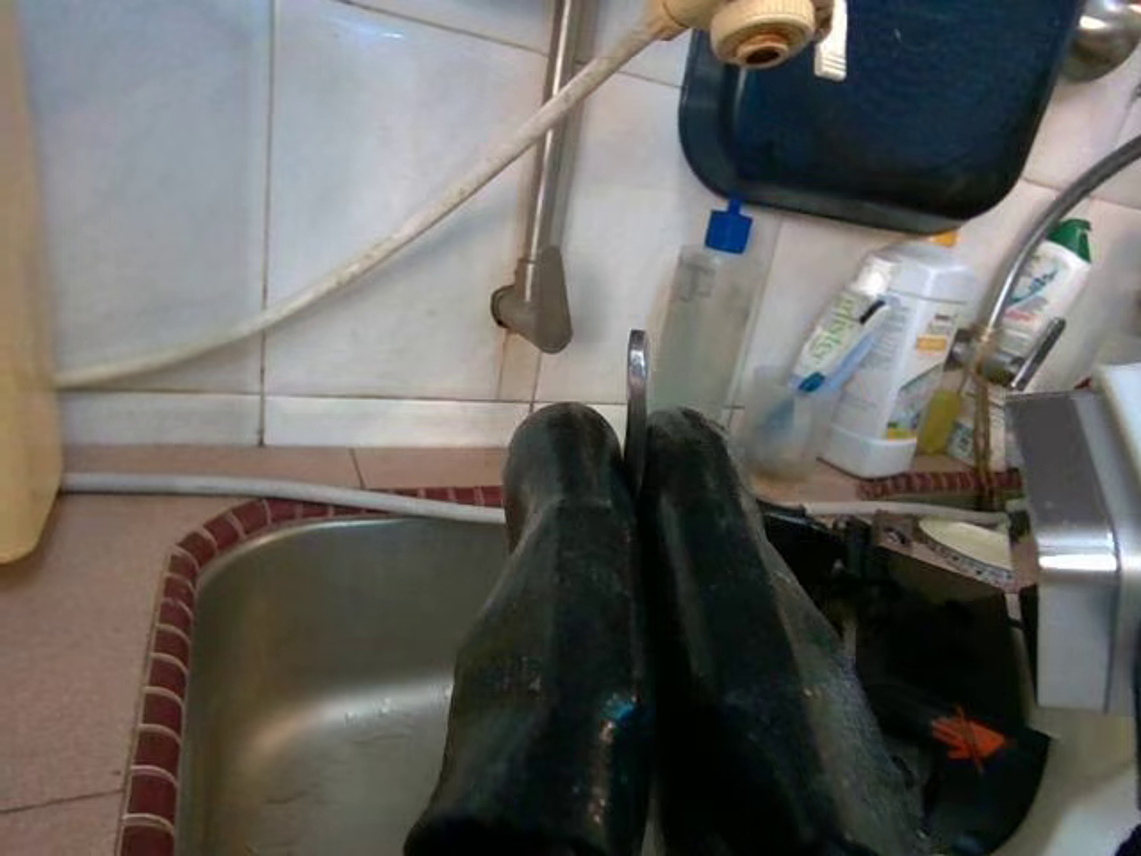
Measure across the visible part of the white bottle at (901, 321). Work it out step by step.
Real span ≈ 19.9 cm
Endpoints: (842, 467), (934, 243)
Span in the image = √((934 − 842)² + (467 − 243)²) = 242 px
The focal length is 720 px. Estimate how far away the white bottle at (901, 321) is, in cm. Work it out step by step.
Depth = focal length × real span / span in the image = 720 × 19.9 / 242 = 59.2 cm
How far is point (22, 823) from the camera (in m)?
0.217
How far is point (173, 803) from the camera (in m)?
0.235
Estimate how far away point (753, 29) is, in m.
0.303
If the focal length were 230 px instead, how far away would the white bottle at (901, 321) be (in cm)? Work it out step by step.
Depth = focal length × real span / span in the image = 230 × 19.9 / 242 = 18.9 cm
